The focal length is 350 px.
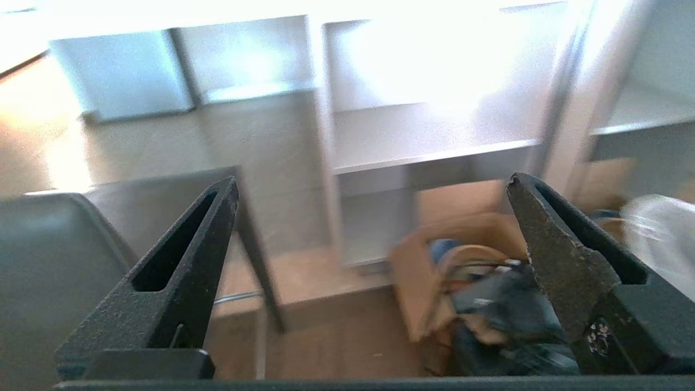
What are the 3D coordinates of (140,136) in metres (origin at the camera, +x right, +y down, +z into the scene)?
(-1.234, -0.367, 2.040)

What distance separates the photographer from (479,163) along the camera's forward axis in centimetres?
120.3

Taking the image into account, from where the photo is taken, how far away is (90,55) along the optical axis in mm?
2022

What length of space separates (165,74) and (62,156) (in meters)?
0.741

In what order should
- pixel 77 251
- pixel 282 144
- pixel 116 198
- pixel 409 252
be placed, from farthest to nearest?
pixel 282 144, pixel 409 252, pixel 116 198, pixel 77 251

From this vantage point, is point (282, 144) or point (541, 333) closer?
point (541, 333)

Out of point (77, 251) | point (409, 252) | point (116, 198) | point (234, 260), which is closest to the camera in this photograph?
point (77, 251)

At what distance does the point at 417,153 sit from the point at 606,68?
0.430m

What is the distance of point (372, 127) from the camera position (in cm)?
98.7

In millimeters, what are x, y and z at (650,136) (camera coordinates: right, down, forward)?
(882, -183, 1013)

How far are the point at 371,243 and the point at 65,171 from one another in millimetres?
1687

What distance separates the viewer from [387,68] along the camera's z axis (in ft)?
3.414

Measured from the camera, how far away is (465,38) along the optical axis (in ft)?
3.351

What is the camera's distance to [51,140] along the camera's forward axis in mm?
2051

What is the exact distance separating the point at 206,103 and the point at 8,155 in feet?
3.625

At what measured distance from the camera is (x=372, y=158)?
854 millimetres

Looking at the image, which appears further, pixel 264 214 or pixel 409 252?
pixel 264 214

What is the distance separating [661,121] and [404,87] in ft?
2.312

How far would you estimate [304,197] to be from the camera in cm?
150.2

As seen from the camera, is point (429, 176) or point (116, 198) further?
point (429, 176)

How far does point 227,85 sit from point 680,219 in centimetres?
242.3

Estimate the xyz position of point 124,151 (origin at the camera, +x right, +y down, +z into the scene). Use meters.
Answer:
(-1.253, -0.264, 1.916)

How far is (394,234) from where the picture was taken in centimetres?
111.7
